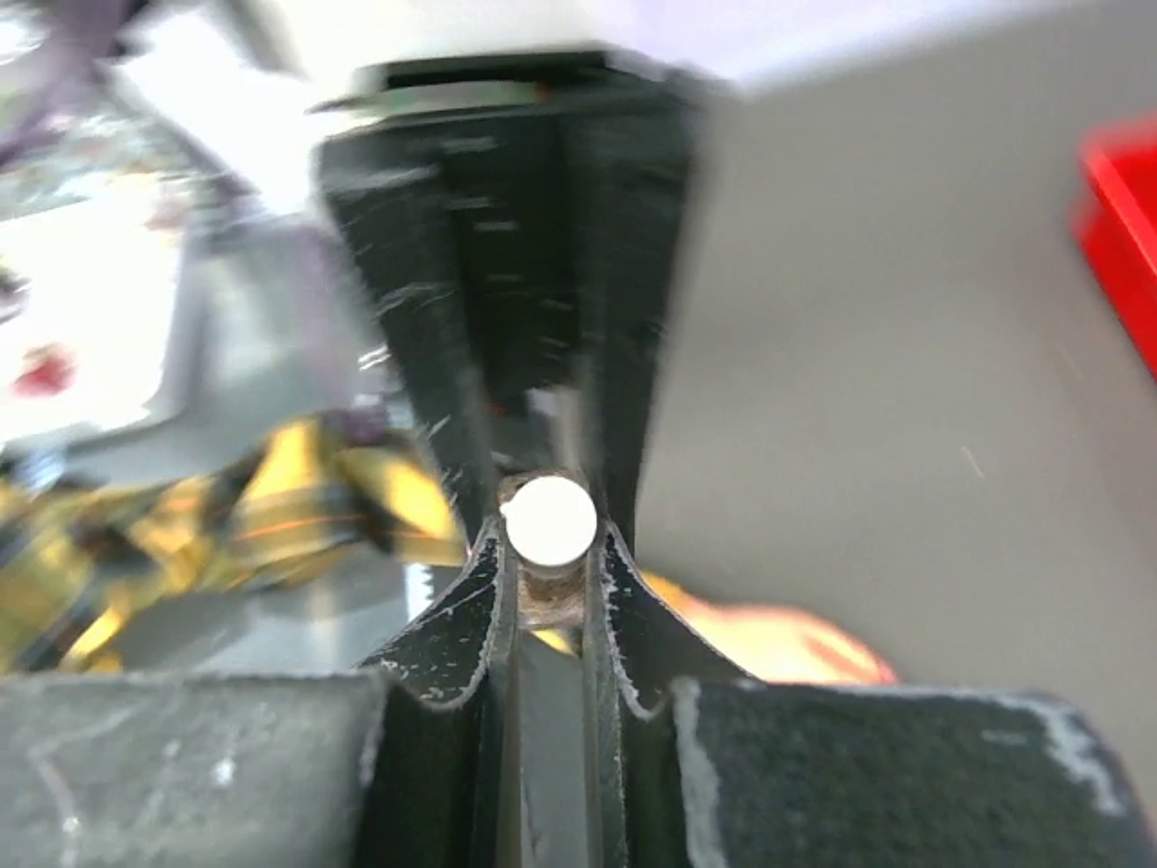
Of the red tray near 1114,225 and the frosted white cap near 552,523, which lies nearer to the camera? The frosted white cap, by the look of it.
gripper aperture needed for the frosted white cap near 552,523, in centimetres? About 1.6 centimetres.
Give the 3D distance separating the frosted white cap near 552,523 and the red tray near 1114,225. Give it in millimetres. Around 521 millimetres, point to point.
